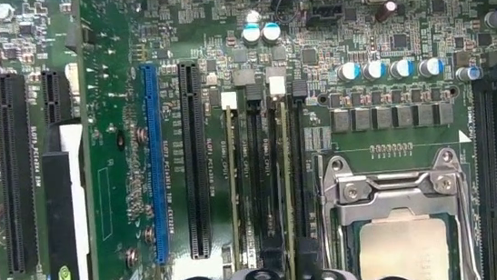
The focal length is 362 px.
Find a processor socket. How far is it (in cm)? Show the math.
Pixel: (403, 244)
Edges: (321, 236), (472, 227)
Apparent size = √((472 − 321)² + (236 − 227)²) = 151 px
Actual size ≈ 7.7 cm
Distance = focal length × actual size ÷ apparent size = 362 × 7.7 ÷ 151 = 18.5 cm
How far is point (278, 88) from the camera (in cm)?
15.6
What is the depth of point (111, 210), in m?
0.11
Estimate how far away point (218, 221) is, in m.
0.17
